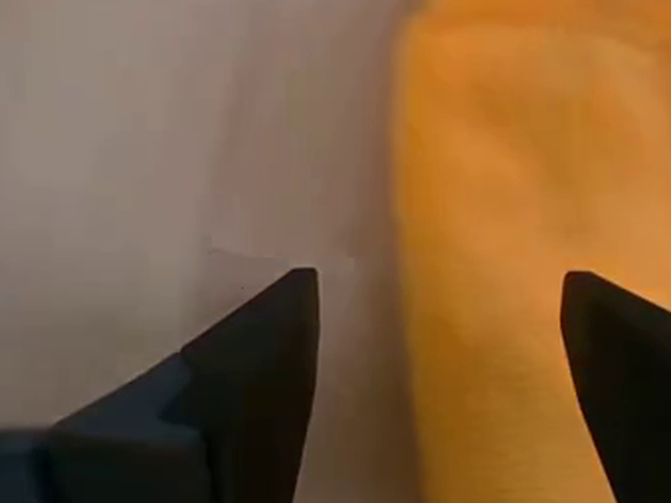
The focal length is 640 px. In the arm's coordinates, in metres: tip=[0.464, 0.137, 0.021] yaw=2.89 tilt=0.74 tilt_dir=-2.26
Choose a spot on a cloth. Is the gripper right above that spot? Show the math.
Cloth: pixel (588, 183)
Spot straight below the gripper: (360, 333)
Error right in the picture ≈ 0.051 m
Error up in the picture ≈ 0.036 m
Picture right, in the arm's axes = (cos(yaw), sin(yaw)) = (cos(2.89), sin(2.89)) = (-0.969, 0.249)
Picture up, in the arm's axes = (-sin(yaw), cos(yaw)) = (-0.249, -0.969)
Move = error right × picture right + error up × picture up = 0.051 × (-0.969, 0.249) + 0.036 × (-0.249, -0.969) = (-0.058, -0.022) m
Goal = tip + move = (0.464, 0.137) + (-0.058, -0.022) = (0.406, 0.115) m
Distance to move = √((-0.058)² + (-0.022)²) = 0.062 m
Lined up (within 0.02 m)? 0.062 ≥ 0.02, so no
